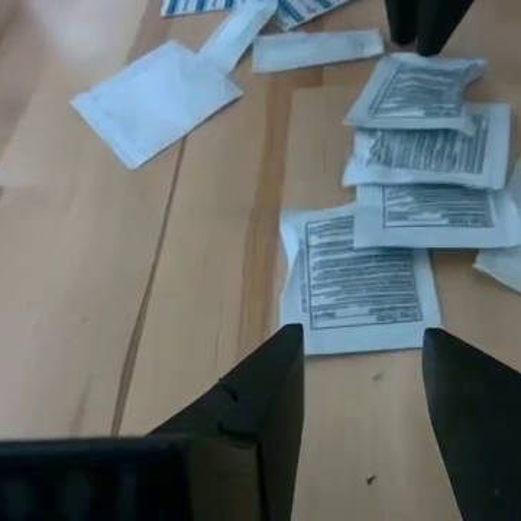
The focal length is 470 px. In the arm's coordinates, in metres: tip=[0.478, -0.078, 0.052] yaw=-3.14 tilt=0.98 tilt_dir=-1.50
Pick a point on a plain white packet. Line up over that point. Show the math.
Plain white packet: at (518, 265)
Spot straight below the gripper: (371, 392)
Error right in the picture: about 0.048 m
Error up in the picture: about 0.036 m
Picture right, in the arm's axes = (cos(yaw), sin(yaw)) = (cos(-3.14), sin(-3.14)) = (-1.000, -0.002)
Picture up, in the arm's axes = (-sin(yaw), cos(yaw)) = (0.002, -1.000)
Move = error right * picture right + error up * picture up = 0.048 * (-1.000, -0.002) + 0.036 * (0.002, -1.000) = (-0.048, -0.036) m
Goal = tip + move = (0.478, -0.078) + (-0.048, -0.036) = (0.430, -0.114) m
Distance to move = sqrt((-0.048)^2 + (-0.036)^2) = 0.060 m
Lined up before the move (within 0.02 m)? 0.060 >= 0.02, so no
